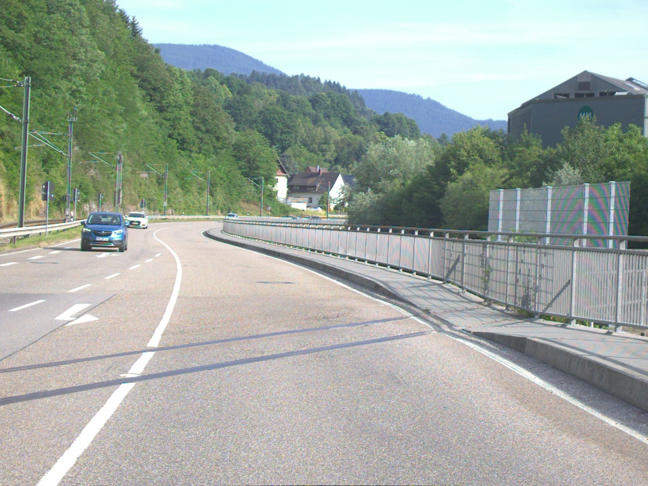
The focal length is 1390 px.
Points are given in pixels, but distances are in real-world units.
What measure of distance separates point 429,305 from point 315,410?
12906mm

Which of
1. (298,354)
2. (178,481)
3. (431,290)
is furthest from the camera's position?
(431,290)

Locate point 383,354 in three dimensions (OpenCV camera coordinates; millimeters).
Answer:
(678, 1252, 15699)

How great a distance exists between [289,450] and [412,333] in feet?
31.5

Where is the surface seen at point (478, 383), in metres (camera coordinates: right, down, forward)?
(1.46, 1.32, 13.09)

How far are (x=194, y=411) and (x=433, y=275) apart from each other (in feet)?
70.6

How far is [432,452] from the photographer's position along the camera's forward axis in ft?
30.5

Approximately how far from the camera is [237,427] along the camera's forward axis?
10344 millimetres

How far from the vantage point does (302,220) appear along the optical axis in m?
66.3

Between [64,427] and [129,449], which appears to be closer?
[129,449]

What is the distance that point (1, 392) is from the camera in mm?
11956

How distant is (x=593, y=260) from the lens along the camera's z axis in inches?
773

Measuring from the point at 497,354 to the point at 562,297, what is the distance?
589cm

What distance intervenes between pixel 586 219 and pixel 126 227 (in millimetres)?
34554

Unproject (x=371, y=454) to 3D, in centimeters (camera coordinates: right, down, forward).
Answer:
(31, 140, 926)

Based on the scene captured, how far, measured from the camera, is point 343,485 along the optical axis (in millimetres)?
8181

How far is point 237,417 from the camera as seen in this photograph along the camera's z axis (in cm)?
1080

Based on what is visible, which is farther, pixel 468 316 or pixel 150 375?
pixel 468 316

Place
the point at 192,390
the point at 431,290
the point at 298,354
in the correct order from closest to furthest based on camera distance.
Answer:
1. the point at 192,390
2. the point at 298,354
3. the point at 431,290

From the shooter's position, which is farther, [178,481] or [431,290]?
[431,290]

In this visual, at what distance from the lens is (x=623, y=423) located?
1083 centimetres

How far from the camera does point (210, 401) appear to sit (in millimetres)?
11797

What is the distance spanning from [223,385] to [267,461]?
12.8 ft
